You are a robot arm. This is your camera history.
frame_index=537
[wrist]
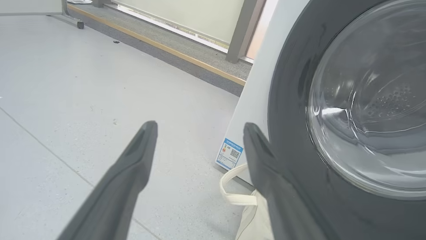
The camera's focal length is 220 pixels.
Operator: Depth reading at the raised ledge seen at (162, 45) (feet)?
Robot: about 5.0 ft
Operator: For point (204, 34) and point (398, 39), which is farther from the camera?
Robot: point (204, 34)
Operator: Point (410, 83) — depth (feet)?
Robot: about 1.6 ft
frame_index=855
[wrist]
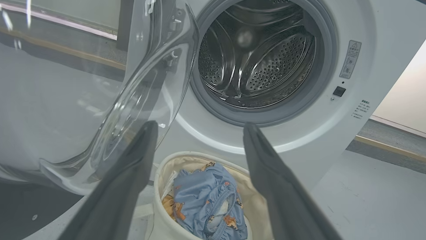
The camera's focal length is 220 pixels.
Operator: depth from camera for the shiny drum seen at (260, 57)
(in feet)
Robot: about 2.8 ft
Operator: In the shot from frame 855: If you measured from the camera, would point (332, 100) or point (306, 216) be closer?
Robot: point (306, 216)
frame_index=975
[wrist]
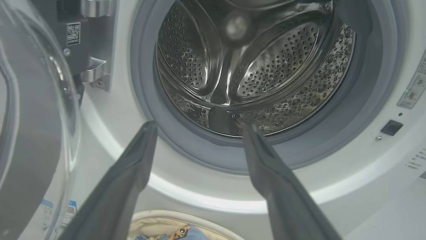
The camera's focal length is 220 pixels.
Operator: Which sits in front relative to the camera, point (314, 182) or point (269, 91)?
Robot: point (314, 182)
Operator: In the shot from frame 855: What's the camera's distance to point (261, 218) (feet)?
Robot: about 1.9 ft
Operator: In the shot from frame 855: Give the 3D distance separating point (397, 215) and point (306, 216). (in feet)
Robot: about 4.3 ft
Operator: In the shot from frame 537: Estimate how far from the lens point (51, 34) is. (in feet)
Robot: about 4.8 ft
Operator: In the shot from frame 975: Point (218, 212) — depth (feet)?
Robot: about 1.4 ft
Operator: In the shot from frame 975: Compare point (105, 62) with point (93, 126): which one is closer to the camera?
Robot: point (105, 62)
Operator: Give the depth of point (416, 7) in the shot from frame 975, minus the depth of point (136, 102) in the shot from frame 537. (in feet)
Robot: -2.7 ft
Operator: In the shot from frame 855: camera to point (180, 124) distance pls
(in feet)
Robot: about 1.9 ft
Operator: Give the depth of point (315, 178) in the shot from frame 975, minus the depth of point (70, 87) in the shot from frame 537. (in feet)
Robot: -2.0 ft
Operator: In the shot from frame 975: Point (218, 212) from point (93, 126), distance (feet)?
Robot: about 0.9 ft
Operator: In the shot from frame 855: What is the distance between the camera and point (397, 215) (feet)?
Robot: about 3.3 ft
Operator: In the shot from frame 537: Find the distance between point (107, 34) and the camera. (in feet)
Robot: about 5.5 ft
